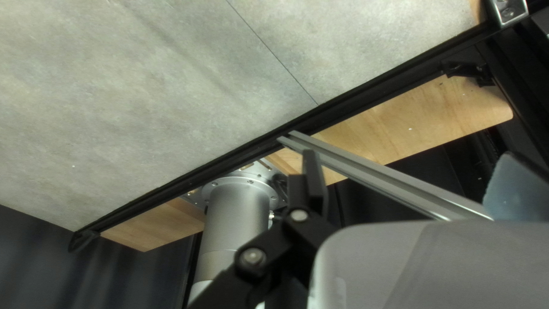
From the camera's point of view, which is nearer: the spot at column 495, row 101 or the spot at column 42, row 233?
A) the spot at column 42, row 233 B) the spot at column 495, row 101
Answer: B) the spot at column 495, row 101
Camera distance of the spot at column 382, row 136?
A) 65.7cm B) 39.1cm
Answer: B) 39.1cm
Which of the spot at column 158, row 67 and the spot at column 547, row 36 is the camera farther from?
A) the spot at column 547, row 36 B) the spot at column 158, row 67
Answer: B) the spot at column 158, row 67
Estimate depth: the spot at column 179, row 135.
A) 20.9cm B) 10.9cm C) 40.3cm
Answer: C) 40.3cm
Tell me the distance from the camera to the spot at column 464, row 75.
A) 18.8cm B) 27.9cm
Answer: B) 27.9cm
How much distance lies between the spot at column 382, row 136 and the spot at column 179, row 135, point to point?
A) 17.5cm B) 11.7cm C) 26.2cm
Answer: C) 26.2cm
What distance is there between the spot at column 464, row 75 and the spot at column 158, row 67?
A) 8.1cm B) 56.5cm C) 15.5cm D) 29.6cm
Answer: D) 29.6cm
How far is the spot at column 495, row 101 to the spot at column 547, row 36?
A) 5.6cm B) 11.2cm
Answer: B) 11.2cm
